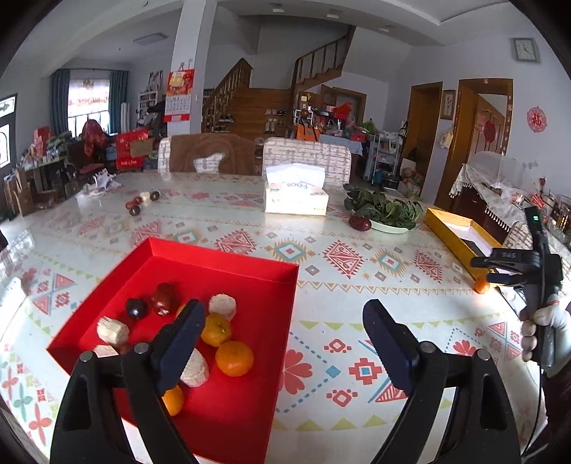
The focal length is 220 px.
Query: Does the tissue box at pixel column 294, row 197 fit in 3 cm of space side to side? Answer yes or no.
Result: no
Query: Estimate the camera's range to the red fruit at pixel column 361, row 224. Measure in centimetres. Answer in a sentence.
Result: The range from the camera to the red fruit at pixel column 361, row 224 is 44.8 cm.
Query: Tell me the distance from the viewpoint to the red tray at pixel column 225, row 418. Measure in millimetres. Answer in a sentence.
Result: The distance between the lens and the red tray at pixel column 225, row 418 is 136 mm.
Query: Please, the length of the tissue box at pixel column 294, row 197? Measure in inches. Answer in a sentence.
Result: The estimated length of the tissue box at pixel column 294, row 197 is 5.6 in.
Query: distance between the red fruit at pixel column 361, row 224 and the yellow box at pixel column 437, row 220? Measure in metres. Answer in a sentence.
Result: The Euclidean distance from the red fruit at pixel column 361, row 224 to the yellow box at pixel column 437, row 220 measures 0.260 m.
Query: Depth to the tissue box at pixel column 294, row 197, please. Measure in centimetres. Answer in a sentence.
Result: The camera is separated from the tissue box at pixel column 294, row 197 by 46.7 cm.
